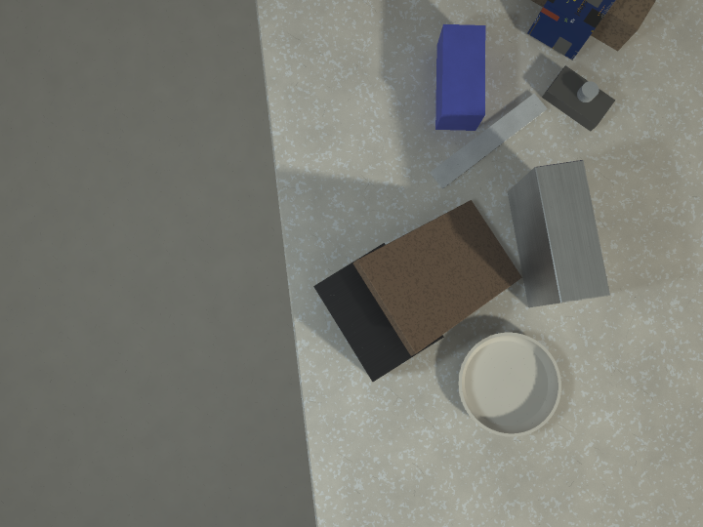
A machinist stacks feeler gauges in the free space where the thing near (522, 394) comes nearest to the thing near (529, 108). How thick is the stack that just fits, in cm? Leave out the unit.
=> 15.5
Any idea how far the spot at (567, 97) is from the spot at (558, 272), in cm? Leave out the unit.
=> 20.8
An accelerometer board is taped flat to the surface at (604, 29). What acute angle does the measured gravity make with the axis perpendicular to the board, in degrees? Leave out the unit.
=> 90
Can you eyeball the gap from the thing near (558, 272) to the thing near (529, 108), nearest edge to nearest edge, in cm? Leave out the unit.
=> 4.3
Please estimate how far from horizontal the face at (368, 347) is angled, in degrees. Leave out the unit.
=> 0
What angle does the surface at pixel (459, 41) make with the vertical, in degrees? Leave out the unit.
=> 90
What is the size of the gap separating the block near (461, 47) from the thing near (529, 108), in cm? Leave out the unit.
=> 0.6
